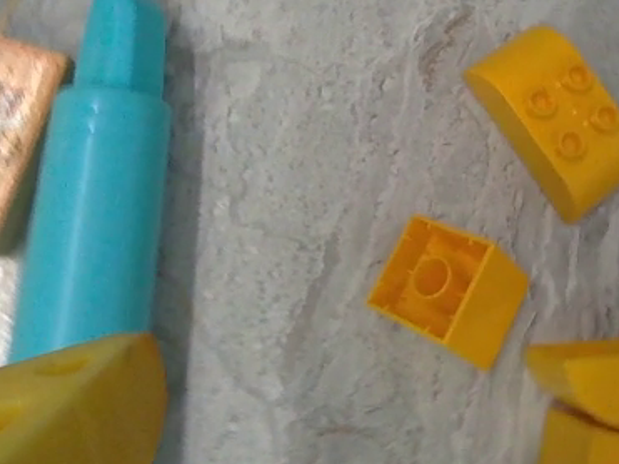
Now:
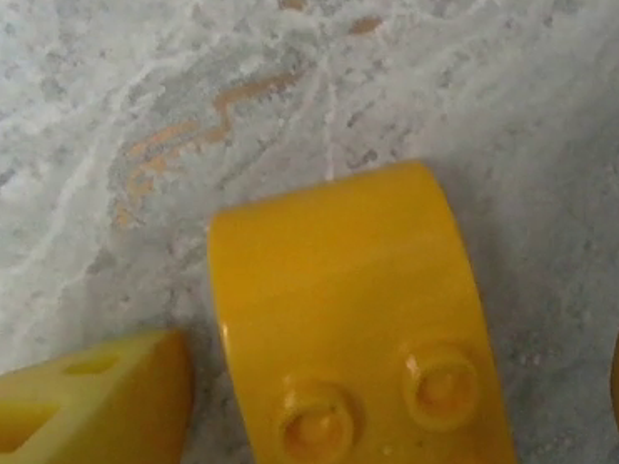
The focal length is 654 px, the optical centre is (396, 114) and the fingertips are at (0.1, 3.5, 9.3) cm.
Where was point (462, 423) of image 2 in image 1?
[589, 86]
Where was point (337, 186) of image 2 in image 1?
[510, 42]
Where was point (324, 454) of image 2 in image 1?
[547, 110]
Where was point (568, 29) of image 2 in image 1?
out of view
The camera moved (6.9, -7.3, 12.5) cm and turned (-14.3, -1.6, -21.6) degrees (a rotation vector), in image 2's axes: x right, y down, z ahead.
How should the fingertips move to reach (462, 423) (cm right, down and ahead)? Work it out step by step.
Same point in image 1: (589, 86)
Lens distortion: small
Corrected for the turn = (589, 86) rotated by (14.3, 1.6, 21.6) degrees = (642, 1)
Parallax in y = 1 - 423 = -422 px
Pixels from centre = 1 - 114 = -113 px
Depth = (focal length × move down - pixels from centre × move ahead) / parallax = (654 × (-7.3) - (-113) × 12.5) / (-422) = (-4774.2 - (-1412.5)) / (-422) = -3361.7 / (-422) = 8.0 cm
Right of the camera = (x - centre x) × depth / focal length = (462 - 396) × 8.0 / 654 = 0.8 cm
Down from the camera = (y - centre y) × depth / focal length = (423 - 114) × 8.0 / 654 = 3.8 cm
Offset = (right, down, depth) - fingertips = (0.8, 3.8, 8.0) - (0.1, 3.5, 9.3) = (0.7, 0.3, -1.3) cm
Between the fingers? yes
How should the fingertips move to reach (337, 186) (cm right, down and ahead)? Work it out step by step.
Same point in image 1: (510, 42)
Lens distortion: small
Corrected for the turn = (510, 42) rotated by (14.3, 1.6, 21.6) degrees = (586, -73)
Parallax in y = -73 - 186 = -259 px
Pixels from centre = -73 - 114 = -187 px
Depth = (focal length × move down - pixels from centre × move ahead) / parallax = (654 × (-7.3) - (-187) × 12.5) / (-259) = (-4774.2 - (-2337.5)) / (-259) = -2436.7 / (-259) = 9.4 cm
Right of the camera = (x - centre x) × depth / focal length = (337 - 396) × 9.4 / 654 = -0.8 cm
Down from the camera = (y - centre y) × depth / focal length = (186 - 114) × 9.4 / 654 = 1.0 cm
Offset = (right, down, depth) - fingertips = (-0.8, 1.0, 9.4) - (0.1, 3.5, 9.3) = (-0.9, -2.5, 0.1) cm
Between the fingers? no
